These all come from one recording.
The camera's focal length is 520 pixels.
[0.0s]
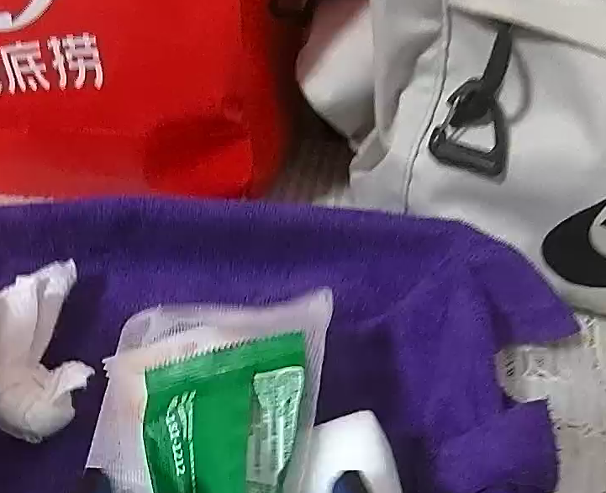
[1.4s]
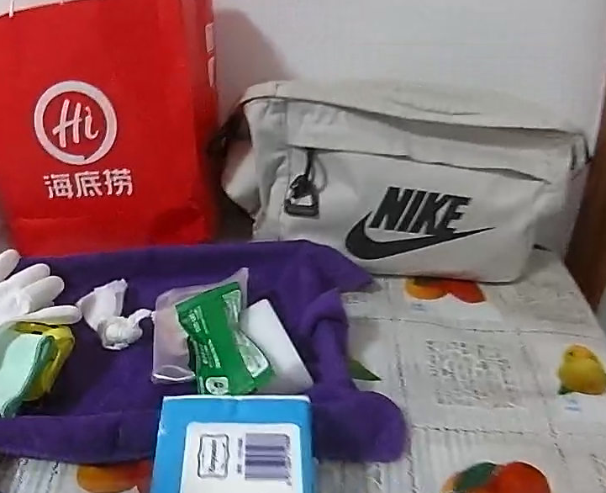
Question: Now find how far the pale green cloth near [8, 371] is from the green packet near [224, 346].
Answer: 6.4 inches.

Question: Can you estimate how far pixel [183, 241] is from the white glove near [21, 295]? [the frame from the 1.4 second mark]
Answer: 7.2 inches.

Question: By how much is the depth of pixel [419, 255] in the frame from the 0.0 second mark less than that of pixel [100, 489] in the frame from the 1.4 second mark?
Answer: 3.2 inches.

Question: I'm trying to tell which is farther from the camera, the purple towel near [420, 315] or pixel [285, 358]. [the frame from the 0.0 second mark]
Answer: The purple towel near [420, 315].

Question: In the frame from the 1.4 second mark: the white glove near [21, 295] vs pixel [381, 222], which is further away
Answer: Pixel [381, 222].

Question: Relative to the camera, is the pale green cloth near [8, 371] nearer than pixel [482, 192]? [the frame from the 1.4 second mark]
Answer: Yes.

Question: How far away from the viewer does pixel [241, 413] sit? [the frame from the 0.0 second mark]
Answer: 5.4 inches.

